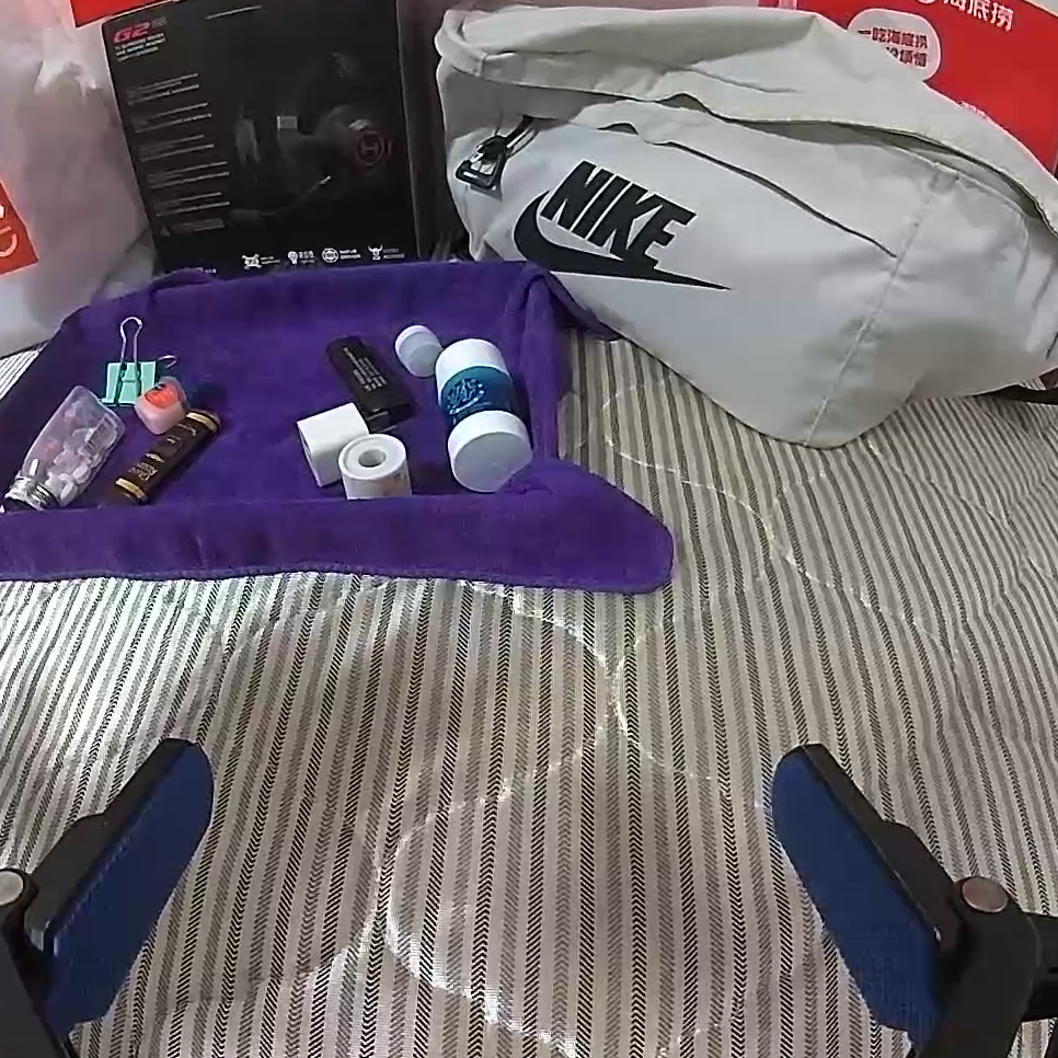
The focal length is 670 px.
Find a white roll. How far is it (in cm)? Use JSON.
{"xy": [371, 466], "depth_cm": 28.2}
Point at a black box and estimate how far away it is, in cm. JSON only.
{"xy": [280, 139], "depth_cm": 37.6}
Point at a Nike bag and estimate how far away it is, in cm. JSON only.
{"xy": [743, 188], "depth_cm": 26.5}
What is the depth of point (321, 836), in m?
0.207
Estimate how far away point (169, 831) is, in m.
0.087
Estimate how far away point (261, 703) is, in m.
0.241
